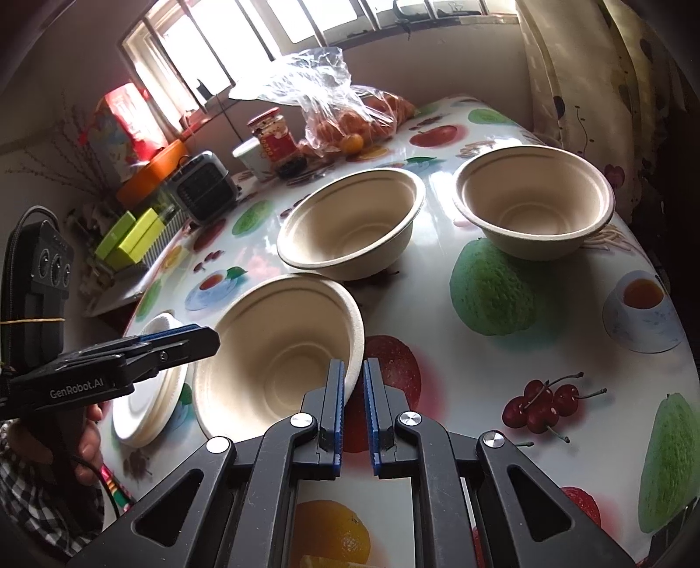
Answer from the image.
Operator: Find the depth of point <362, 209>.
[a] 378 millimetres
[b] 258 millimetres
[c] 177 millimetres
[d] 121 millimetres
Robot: b
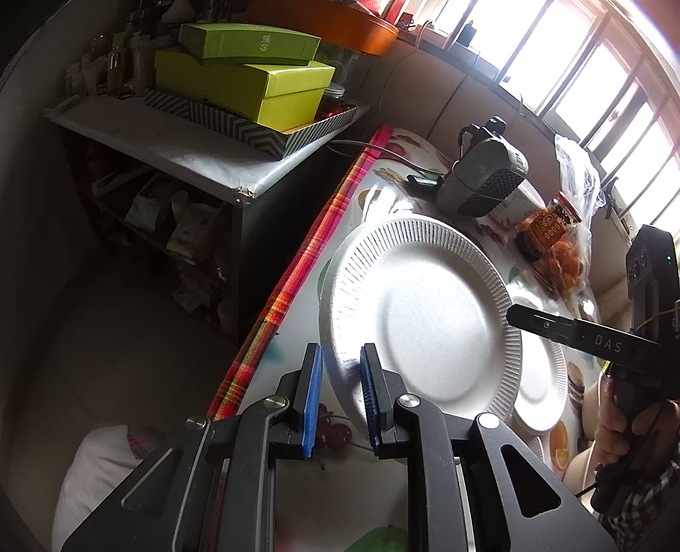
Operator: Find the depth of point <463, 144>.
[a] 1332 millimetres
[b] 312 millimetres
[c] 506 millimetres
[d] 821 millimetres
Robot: b
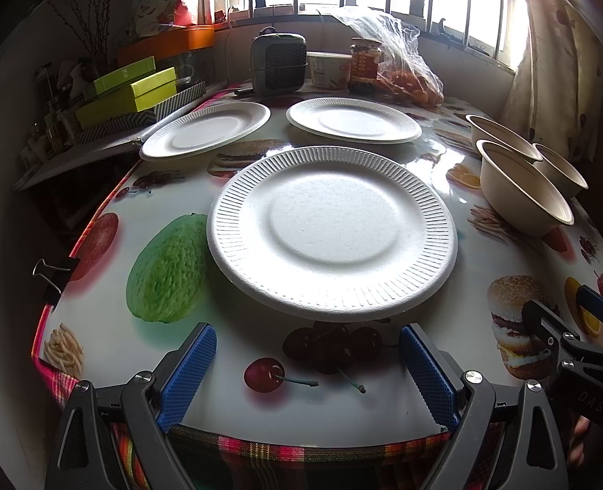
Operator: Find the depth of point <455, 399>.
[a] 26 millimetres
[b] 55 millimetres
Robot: b
